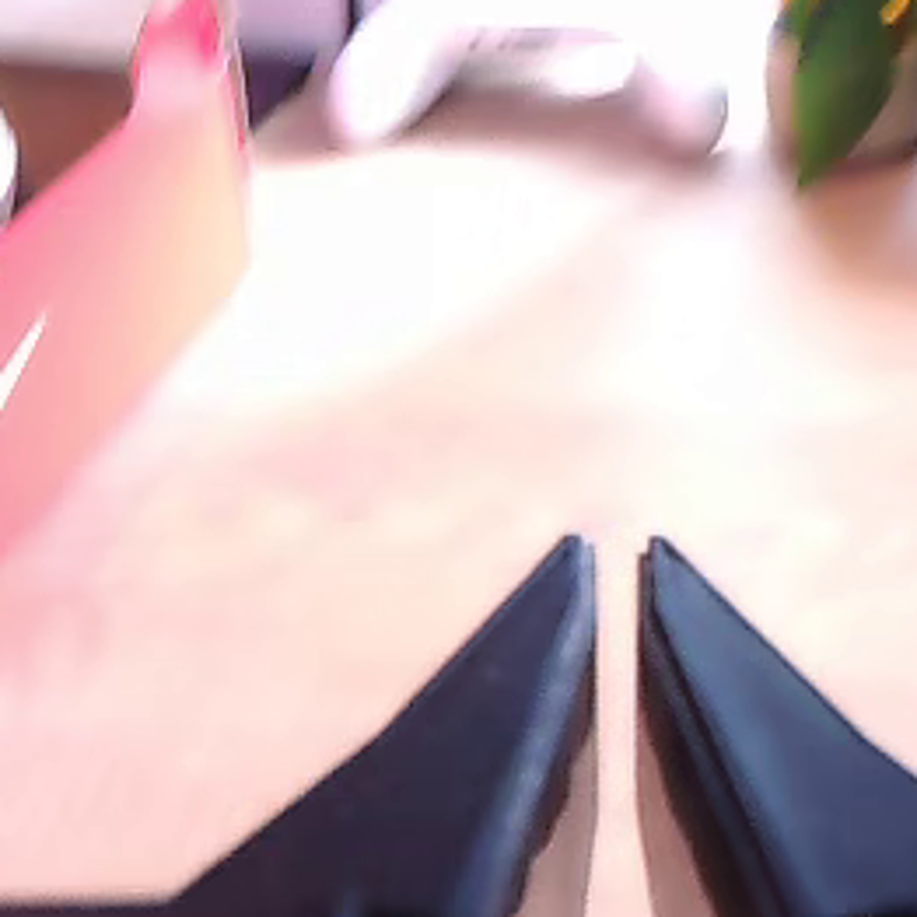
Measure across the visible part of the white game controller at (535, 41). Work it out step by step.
Actual size ≈ 12.8 cm
Opposite edges: (353, 36), (682, 46)
Size in the image = √((682 − 353)² + (46 − 36)²) = 329 px
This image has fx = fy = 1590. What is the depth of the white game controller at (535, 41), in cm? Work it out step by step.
Depth = focal length × actual size / size in the image = 1590 × 12.8 / 329 = 61.9 cm
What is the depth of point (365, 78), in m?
0.610
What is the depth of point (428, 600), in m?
0.376
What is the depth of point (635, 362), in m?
0.463
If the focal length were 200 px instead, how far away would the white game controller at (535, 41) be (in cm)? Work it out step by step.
Depth = focal length × actual size / size in the image = 200 × 12.8 / 329 = 7.8 cm
